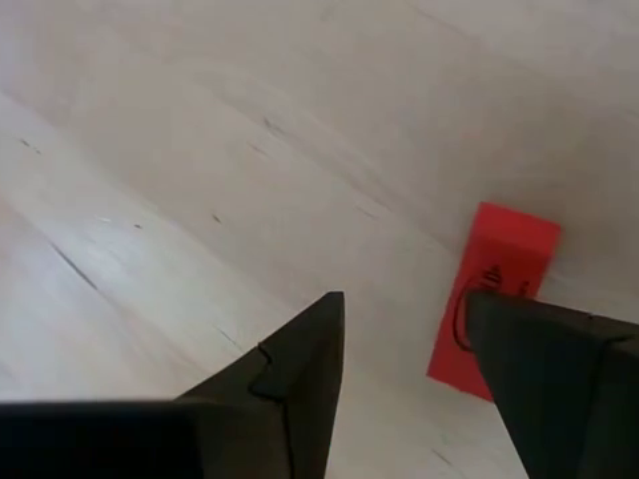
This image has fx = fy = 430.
the red block near column 513, row 245 left or right of hand:
right
